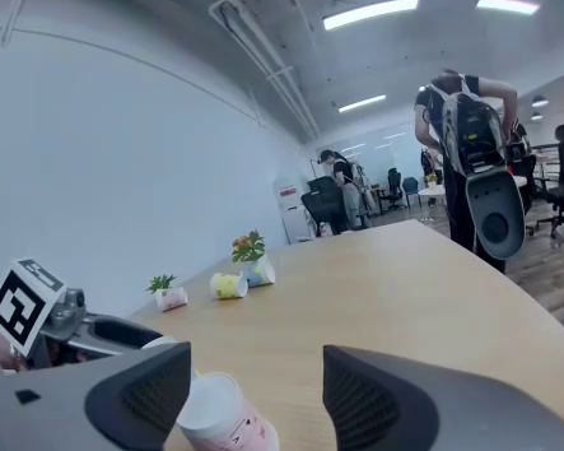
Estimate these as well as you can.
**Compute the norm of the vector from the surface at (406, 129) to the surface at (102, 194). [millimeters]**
6295 mm.

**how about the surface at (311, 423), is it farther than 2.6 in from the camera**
Yes.

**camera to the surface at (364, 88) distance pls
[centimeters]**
448.2 cm.

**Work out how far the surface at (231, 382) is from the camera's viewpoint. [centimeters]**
11.1 cm.

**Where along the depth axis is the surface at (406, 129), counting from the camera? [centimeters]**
464.0 cm.

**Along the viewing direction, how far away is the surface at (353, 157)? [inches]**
202.4 in.

